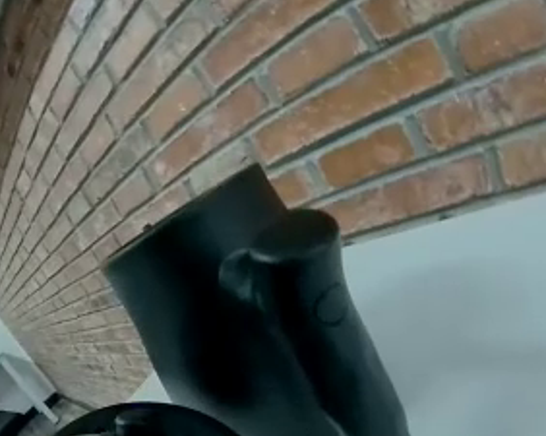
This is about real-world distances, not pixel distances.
Q: How far do you reckon the spot at (x=264, y=70) is from the spot at (x=78, y=293)?
A: My estimate is 0.799 meters.
Q: How far do you reckon the spot at (x=368, y=66) is from the spot at (x=66, y=404)?
A: My estimate is 2.687 meters.
Q: How far do you reckon the spot at (x=60, y=314) is from the spot at (x=401, y=287)?
A: My estimate is 1.152 meters.
Q: ok so the spot at (x=66, y=404) and the spot at (x=78, y=293), which one is further away from the camera in this shot
A: the spot at (x=66, y=404)
Q: Depth of the spot at (x=60, y=314) from the viewer?
A: Its depth is about 0.884 meters.
Q: How much more remote from the camera is the spot at (x=335, y=186) than the spot at (x=401, y=287)?
A: About 0.112 meters.
Q: Along the viewing direction, how far away is the spot at (x=264, y=70)?
A: It's roughly 0.349 meters from the lens.
